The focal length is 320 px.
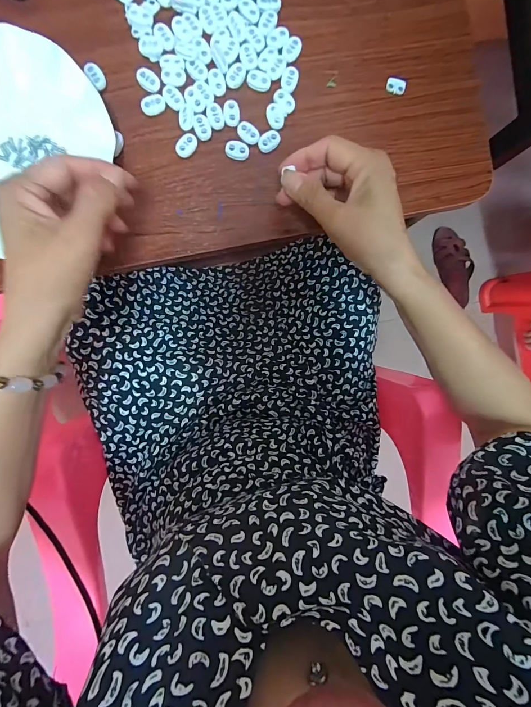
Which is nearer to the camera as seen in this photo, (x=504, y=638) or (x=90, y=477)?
(x=504, y=638)

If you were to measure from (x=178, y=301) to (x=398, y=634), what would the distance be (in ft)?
1.406

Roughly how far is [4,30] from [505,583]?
55.9 centimetres

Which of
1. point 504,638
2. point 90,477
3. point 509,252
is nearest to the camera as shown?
point 504,638

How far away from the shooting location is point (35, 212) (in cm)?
20.3

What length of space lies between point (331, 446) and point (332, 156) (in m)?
0.299

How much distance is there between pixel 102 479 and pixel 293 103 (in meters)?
0.485

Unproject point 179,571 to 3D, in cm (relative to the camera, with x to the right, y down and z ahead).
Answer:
(-6.0, 15.1, 21.6)

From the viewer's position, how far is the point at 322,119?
31.9cm

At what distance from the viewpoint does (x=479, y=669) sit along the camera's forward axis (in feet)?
0.504

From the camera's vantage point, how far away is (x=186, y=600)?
19.7 cm

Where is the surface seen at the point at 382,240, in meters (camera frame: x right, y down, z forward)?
(0.092, -0.089, 0.252)

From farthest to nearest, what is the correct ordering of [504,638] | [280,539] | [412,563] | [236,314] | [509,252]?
[509,252]
[236,314]
[280,539]
[412,563]
[504,638]

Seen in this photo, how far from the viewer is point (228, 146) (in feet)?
1.004

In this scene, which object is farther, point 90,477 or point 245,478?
point 90,477

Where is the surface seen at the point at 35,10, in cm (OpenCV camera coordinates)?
(-20.9, -31.1, 29.1)

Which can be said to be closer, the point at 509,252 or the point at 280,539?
the point at 280,539

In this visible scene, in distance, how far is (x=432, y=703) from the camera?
15.0 centimetres

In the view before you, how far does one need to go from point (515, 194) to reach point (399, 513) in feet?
3.714

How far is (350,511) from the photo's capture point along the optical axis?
0.806 ft

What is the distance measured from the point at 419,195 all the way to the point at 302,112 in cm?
14.3

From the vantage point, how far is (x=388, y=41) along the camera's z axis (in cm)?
31.7

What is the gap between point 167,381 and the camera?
416 mm
